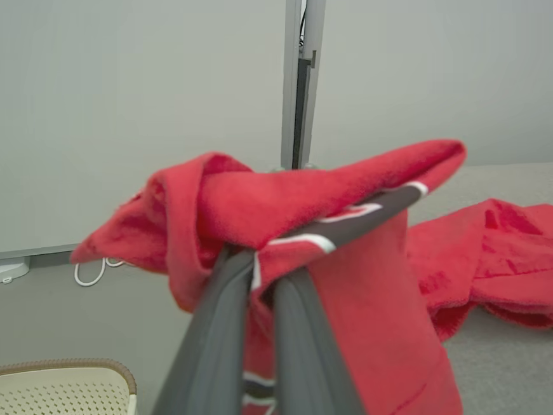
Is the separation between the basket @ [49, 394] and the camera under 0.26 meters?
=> no
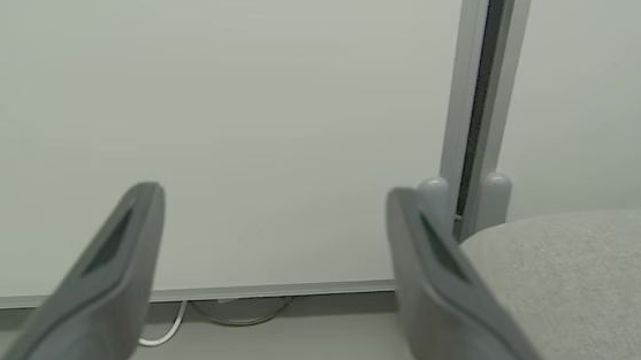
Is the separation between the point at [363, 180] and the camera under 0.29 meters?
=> no
